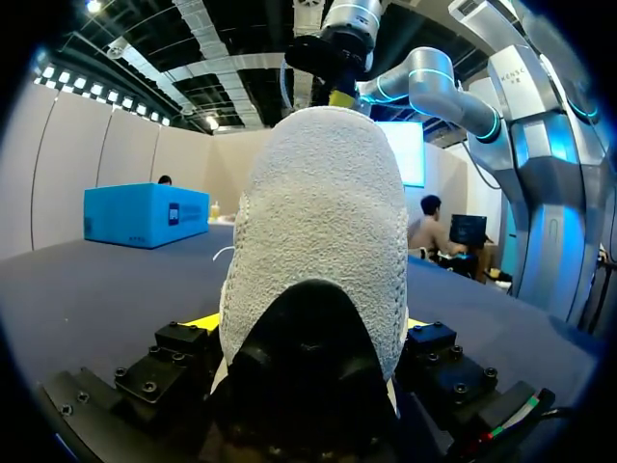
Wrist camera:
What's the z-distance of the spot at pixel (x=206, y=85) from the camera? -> 3.65 meters.
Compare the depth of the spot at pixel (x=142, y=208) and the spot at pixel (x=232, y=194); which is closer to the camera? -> The spot at pixel (x=142, y=208).
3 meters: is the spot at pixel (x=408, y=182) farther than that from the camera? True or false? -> False.
